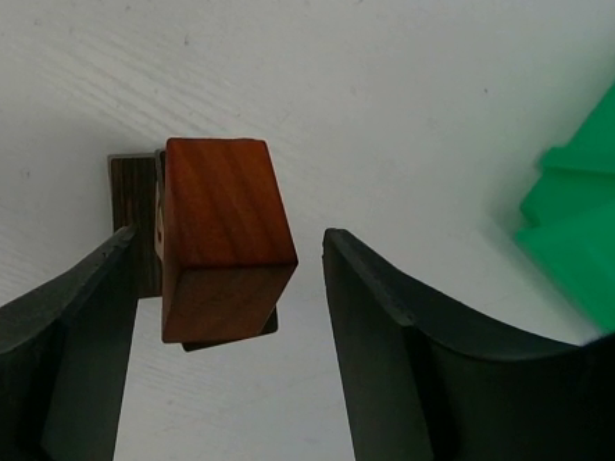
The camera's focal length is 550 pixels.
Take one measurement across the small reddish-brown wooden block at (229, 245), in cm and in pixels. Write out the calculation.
Physical size ~ 5.2 cm
Edge pixels: (229, 140), (229, 339)
Size in pixels = 339 - 140 = 199 px
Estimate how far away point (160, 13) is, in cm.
25.1
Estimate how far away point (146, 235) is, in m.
0.224
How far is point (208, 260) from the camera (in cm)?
12.5
